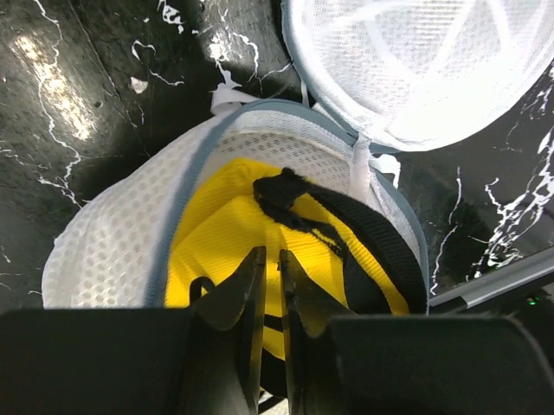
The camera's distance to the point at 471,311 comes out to three hundred fifty-three millimetres.
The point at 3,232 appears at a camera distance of one hundred fifty-five millimetres.
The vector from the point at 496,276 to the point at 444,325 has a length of three hundred seventy-eight millimetres.
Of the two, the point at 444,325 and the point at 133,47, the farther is the point at 133,47.
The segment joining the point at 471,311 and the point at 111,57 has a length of three hundred eighty-eight millimetres.
